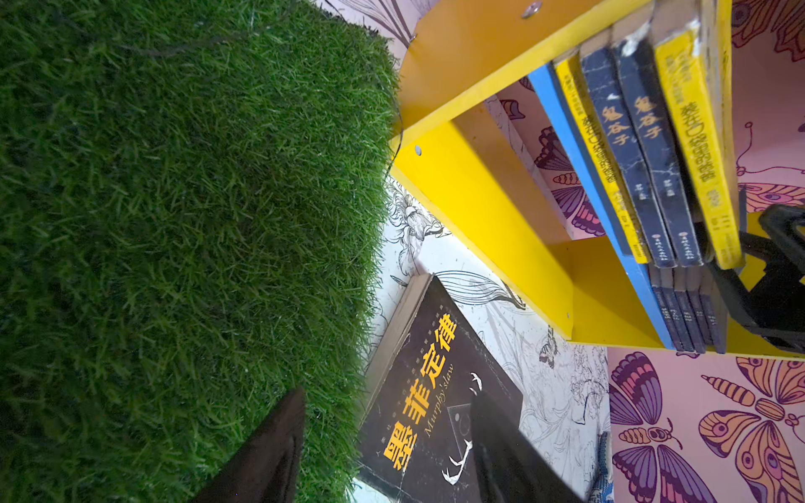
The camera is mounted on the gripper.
**Question:** From the camera's view, which of right or left makes the statement 'the yellow book @ x=566, y=63 lies to the ___ of the turf' untrue?
**Answer:** left

**Question:** To tow the dark book @ x=599, y=68 toward the nearer side edge of the picture, do you pull it left?
**Answer:** no

**Question:** Suppose a bug flipped the camera feed horizontally. Would the turf then show up to the right or left of the yellow book @ x=566, y=63?
**Answer:** right

**Question:** Should a rope on the dark book @ x=599, y=68 be pulled rightwards to centre it in the frame?
**Answer:** no

